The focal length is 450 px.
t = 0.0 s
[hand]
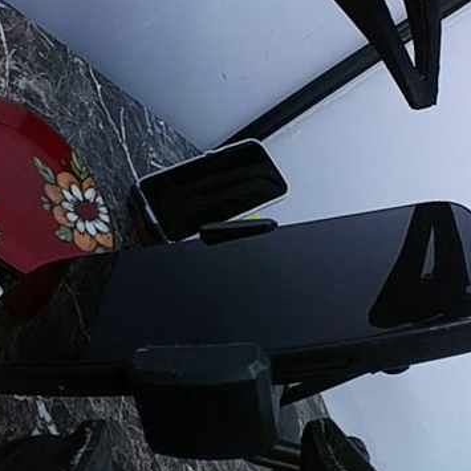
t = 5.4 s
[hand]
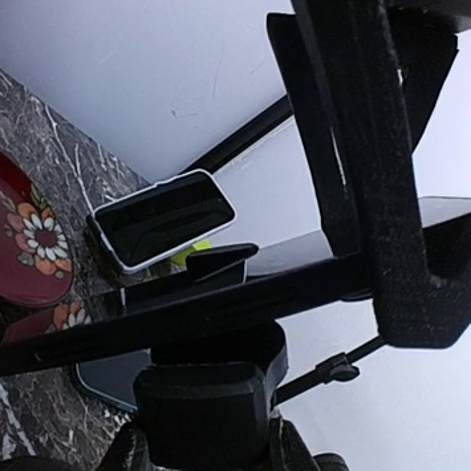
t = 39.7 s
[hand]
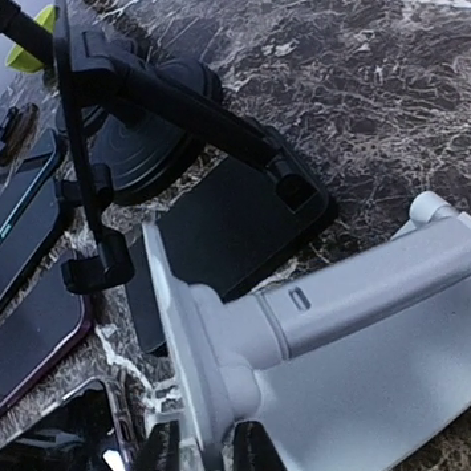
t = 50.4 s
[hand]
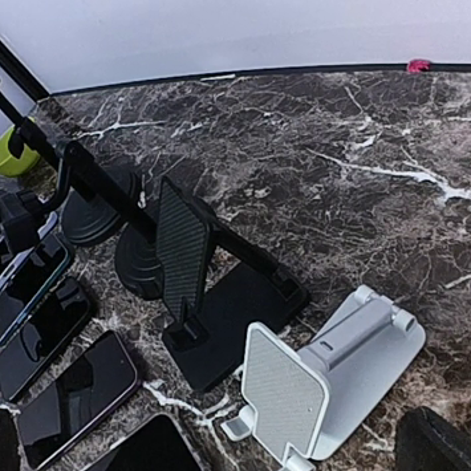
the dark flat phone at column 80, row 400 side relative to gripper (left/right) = Left
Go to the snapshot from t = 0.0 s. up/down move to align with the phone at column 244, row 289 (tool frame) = Up 0.022 m
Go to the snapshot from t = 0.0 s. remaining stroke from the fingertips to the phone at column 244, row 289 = 0.030 m
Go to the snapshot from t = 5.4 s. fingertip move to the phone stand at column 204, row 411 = Left 0.000 m, up 0.019 m, back 0.006 m
